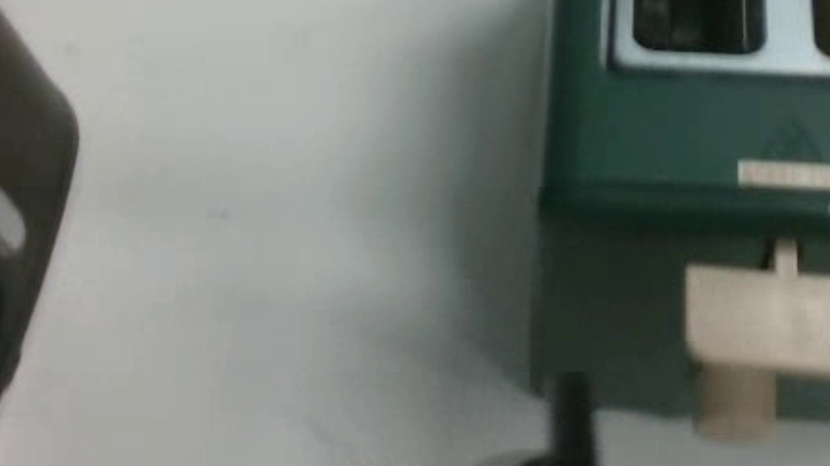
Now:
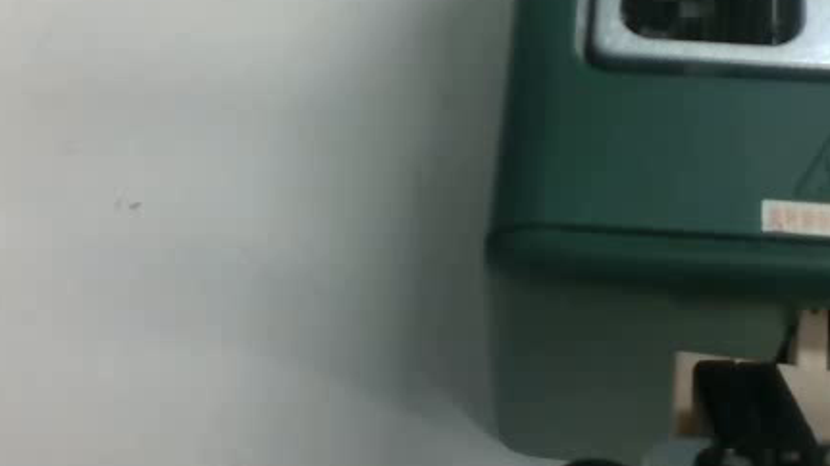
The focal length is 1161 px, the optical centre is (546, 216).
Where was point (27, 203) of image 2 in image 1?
[133, 215]
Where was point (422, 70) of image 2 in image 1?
[457, 103]
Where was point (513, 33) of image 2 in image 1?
[553, 51]
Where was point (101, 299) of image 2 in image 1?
[197, 291]
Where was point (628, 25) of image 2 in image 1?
[640, 42]
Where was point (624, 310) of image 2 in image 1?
[640, 249]
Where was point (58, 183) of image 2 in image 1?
[158, 199]
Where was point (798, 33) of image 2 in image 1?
[762, 46]
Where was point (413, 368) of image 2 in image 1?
[457, 343]
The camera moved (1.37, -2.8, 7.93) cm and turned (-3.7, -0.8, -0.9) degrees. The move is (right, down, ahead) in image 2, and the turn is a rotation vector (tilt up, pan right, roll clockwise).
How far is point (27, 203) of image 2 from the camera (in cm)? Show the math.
Match in image 1: (133, 215)
Lens distortion: small
Without the rotation = (133, 215) rotated by (3.7, 0.8, 0.9) degrees = (151, 134)
Parallax in x = 151 - 27 = 124 px
Pixels from centre = 151 - 546 = -395 px
Depth = (focal length · move right - pixels from centre · move ahead) / parallax = (1161 · 1.37 - (-395) · 7.93) / 124 = (1590.57 - (-3132.35)) / 124 = 4722.92 / 124 = 38.1 cm
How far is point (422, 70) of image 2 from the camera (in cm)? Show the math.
Match in image 1: (457, 103)
Lens distortion: small
Without the rotation = (457, 103) rotated by (3.7, 0.8, 0.9) degrees = (475, 26)
Parallax in x = 475 - 422 = 53 px
Pixels from centre = 475 - 546 = -71 px
Depth = (focal length · move right - pixels from centre · move ahead) / parallax = (1161 · 1.37 - (-71) · 7.93) / 53 = (1590.57 - (-563.03)) / 53 = 2153.6 / 53 = 40.6 cm
